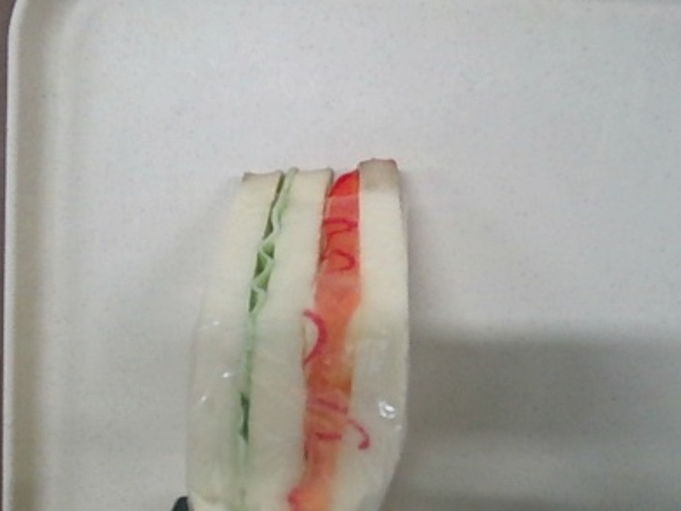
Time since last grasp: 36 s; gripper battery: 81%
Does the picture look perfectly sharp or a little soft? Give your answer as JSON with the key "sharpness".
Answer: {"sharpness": "a little soft"}
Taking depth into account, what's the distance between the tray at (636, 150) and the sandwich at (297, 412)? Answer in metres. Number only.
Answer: 0.132
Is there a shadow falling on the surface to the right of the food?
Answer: Yes, there is a darker shadow on the surface to the right of the food.
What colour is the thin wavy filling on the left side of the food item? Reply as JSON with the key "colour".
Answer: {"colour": "green"}
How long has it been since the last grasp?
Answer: It has been 36 seconds since the last grasp.
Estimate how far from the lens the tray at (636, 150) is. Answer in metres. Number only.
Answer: 0.201
